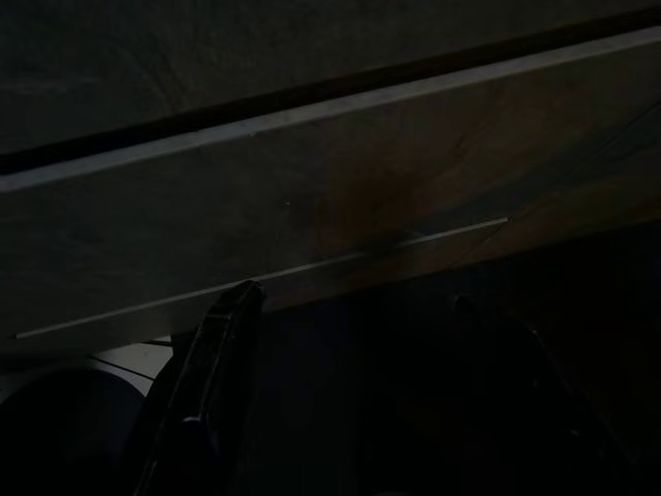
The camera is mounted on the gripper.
Input: In this image, is the point at [457, 47] over 6.5 centimeters away from the camera? (Y/N)
Output: Y
Input: Give me the difference in range between the point at [526, 150] and the point at [501, 107], the first being farther. A rough figure will do. Tell me briefly.
Output: Looks like 6 centimeters.
Input: The point at [311, 85] — depth? A rough figure will do. Tell me briefly.
Output: Approximately 14 centimeters.
Input: Say how far the point at [526, 150] is from the point at [457, 47]. A rough figure will do. Tell me briefly.
Output: That's roughly 14 centimeters.
Input: At what distance from the camera does the point at [322, 237] appear? A rough figure will do. Tell me briefly.
Output: Looks like 32 centimeters.
Input: Can you tell if the point at [37, 217] is more than 34 centimeters away from the camera? (Y/N)
Output: N
Input: Quick one: depth of the point at [71, 67]? A rough figure will do. Tell me briefly.
Output: That's 11 centimeters.
